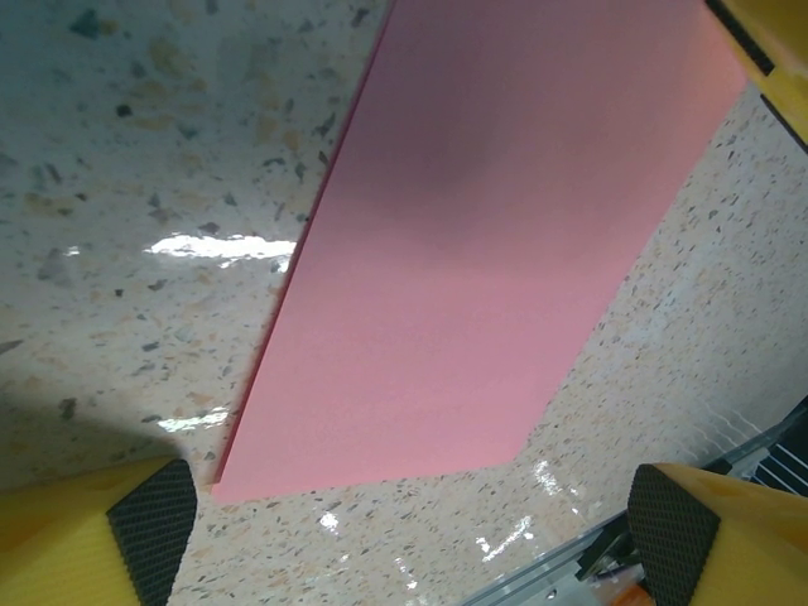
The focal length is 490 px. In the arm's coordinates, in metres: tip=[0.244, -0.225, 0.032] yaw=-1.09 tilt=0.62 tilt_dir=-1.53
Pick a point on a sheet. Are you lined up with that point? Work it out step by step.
Sheet: pixel (480, 253)
Spot straight below the gripper: (352, 397)
Error right in the picture ≈ 0.032 m
Error up in the picture ≈ 0.026 m
Picture right, in the arm's axes = (cos(yaw), sin(yaw)) = (cos(-1.09), sin(-1.09)) = (0.462, -0.887)
Picture up, in the arm's axes = (-sin(yaw), cos(yaw)) = (0.887, 0.462)
Move = error right × picture right + error up × picture up = 0.032 × (0.462, -0.887) + 0.026 × (0.887, 0.462) = (0.038, -0.016) m
Goal = tip + move = (0.244, -0.225) + (0.038, -0.016) = (0.282, -0.241) m
Distance to move = √(0.038² + (-0.016)²) = 0.041 m
Lined up (within 0.02 m)? 0.041 ≥ 0.02, so no
